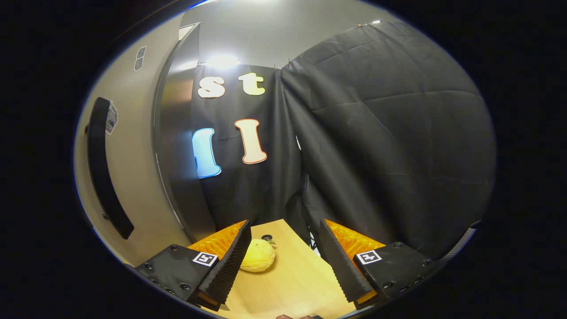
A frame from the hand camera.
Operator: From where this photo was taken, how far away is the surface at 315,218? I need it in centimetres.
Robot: ~84.5 cm
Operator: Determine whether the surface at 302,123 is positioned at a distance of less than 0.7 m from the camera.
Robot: No
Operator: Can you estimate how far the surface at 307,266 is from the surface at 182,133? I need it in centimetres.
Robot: ~72.7 cm
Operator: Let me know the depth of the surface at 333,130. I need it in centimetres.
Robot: ~68.0 cm
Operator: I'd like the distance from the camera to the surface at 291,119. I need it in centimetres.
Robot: ~96.1 cm
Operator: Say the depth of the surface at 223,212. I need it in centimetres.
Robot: ~70.5 cm
